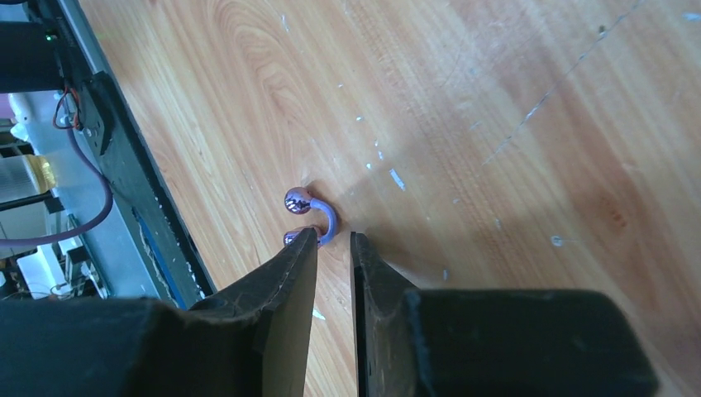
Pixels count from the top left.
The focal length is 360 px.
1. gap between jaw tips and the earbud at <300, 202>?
approx 2.6 cm
